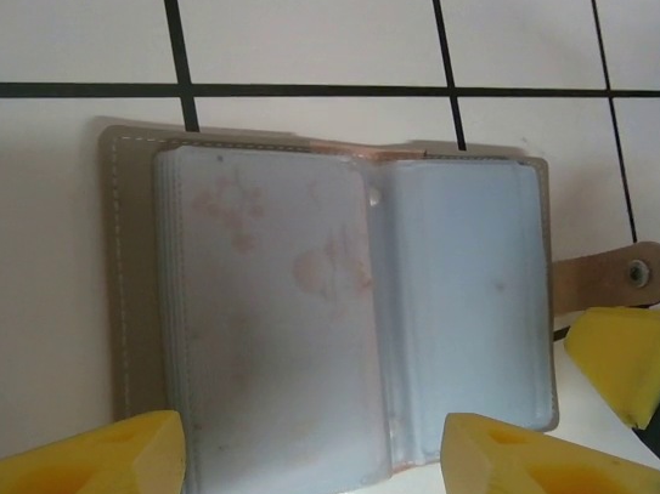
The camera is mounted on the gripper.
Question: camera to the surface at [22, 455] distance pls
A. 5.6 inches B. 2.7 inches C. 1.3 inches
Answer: B

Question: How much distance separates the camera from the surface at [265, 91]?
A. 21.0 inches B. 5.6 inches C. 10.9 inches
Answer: B

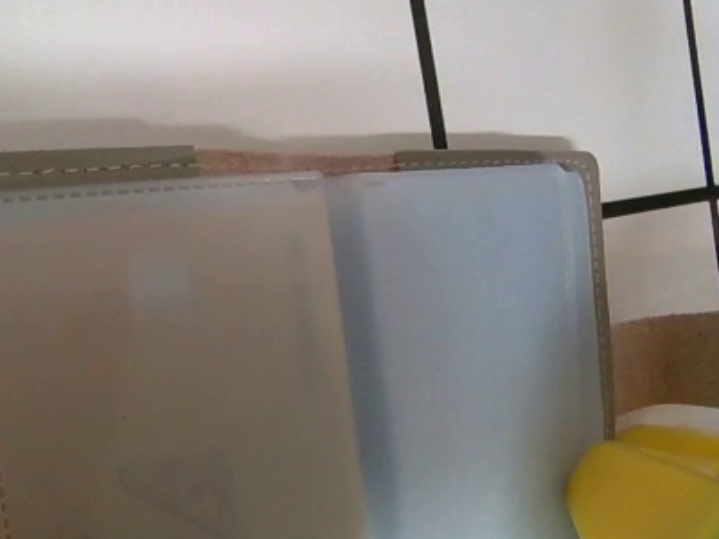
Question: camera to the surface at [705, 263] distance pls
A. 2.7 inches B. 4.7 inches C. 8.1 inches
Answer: C

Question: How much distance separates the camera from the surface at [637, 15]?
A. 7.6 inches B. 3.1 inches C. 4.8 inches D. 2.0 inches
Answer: A

